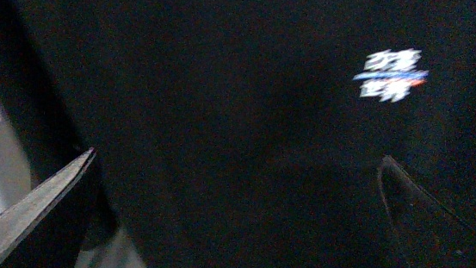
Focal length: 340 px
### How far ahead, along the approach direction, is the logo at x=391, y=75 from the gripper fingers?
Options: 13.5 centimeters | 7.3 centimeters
13.5 centimeters

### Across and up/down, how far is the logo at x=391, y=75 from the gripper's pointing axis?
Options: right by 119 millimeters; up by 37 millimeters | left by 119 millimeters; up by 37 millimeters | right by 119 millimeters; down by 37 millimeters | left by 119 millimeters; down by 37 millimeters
right by 119 millimeters; down by 37 millimeters

